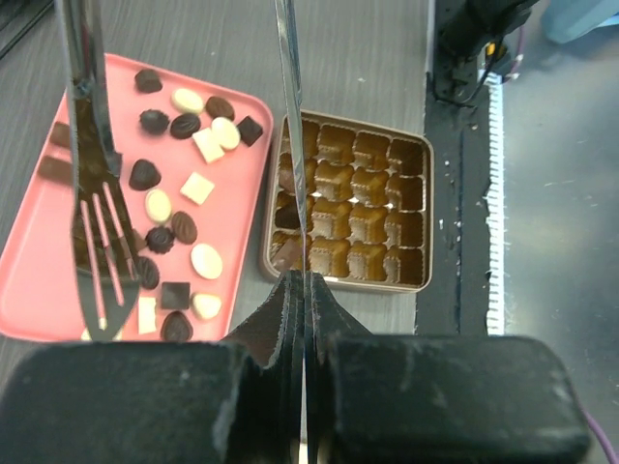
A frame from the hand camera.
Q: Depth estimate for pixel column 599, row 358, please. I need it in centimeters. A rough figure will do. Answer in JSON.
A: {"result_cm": 52}
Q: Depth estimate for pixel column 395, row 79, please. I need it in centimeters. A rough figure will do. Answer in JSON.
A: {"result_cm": 53}
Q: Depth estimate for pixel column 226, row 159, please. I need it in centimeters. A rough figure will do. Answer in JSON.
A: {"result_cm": 44}
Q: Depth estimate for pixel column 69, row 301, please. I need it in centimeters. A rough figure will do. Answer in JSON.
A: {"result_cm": 37}
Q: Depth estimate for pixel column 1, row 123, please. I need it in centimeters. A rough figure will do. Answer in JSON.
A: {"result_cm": 39}
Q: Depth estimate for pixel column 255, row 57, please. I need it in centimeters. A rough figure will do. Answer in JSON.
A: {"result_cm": 48}
